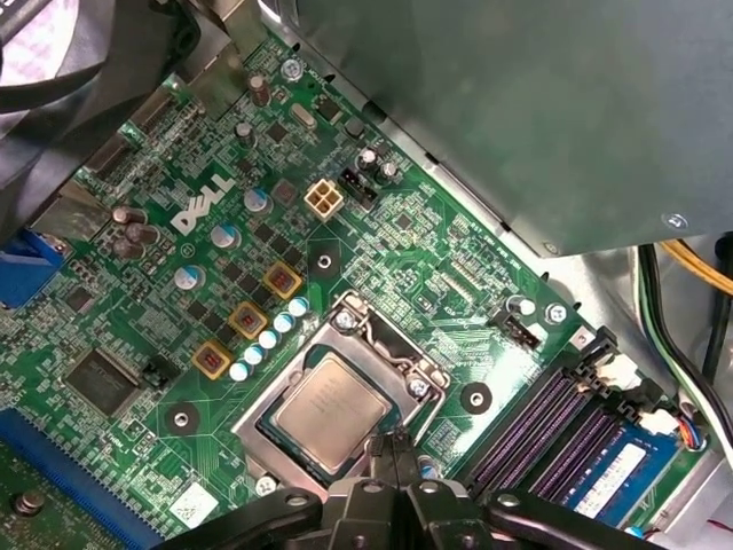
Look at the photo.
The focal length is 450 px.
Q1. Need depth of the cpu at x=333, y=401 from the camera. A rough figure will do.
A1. Estimated at 16 centimetres.

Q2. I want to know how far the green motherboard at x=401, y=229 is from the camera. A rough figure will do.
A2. About 17 centimetres from the camera.

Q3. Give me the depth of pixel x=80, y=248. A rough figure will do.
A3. That's 16 centimetres.

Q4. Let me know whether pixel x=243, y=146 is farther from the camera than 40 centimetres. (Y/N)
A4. N

